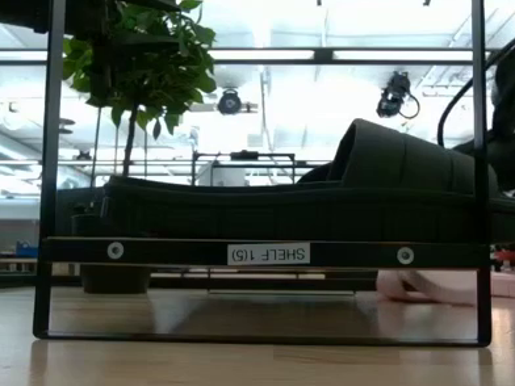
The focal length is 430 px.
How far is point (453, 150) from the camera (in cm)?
47.4
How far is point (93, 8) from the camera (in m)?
0.447
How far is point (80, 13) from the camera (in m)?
0.440
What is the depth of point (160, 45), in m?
0.482
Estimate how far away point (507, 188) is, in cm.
45.0
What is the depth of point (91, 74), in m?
0.479
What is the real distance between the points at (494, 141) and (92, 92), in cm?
44.7
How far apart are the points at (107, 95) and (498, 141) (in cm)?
43.4
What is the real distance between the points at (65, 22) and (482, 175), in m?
0.461
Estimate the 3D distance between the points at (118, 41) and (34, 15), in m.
0.083
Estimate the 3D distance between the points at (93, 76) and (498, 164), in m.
0.446
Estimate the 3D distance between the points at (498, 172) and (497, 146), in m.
0.028
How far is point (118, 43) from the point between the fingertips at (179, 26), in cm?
6.9
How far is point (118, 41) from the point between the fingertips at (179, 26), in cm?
6.9
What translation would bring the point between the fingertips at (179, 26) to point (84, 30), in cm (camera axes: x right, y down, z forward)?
-9.3, 1.8, -3.1
